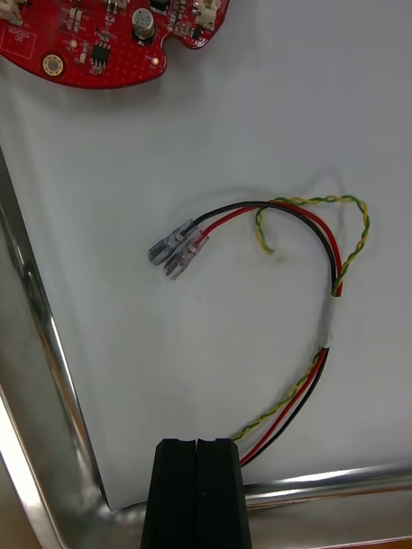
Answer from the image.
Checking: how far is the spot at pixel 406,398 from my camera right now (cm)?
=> 17.3 cm
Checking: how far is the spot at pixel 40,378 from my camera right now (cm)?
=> 14.6 cm
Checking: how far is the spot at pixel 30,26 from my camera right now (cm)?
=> 10.4 cm
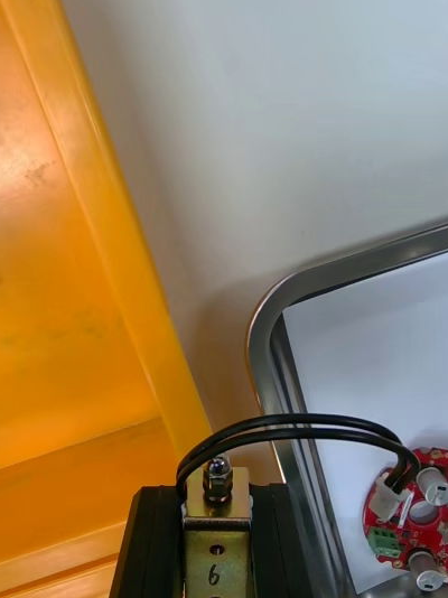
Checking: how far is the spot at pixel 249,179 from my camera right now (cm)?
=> 21.8 cm
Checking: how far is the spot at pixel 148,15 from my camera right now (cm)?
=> 19.2 cm
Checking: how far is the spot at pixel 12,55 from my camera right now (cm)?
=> 18.7 cm
